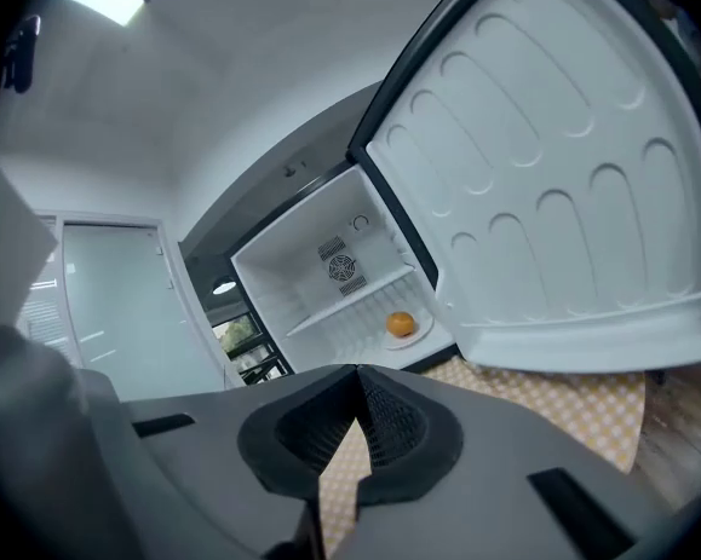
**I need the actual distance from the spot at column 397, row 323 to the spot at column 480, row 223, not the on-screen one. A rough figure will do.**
Approx. 0.33 m

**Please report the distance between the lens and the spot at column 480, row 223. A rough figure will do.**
Approx. 0.20 m

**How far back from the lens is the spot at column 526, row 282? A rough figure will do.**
Approx. 0.18 m

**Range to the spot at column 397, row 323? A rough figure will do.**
Approx. 0.47 m

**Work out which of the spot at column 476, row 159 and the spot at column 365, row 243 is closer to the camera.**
The spot at column 476, row 159

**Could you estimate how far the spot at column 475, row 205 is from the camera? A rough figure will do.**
Approx. 0.19 m

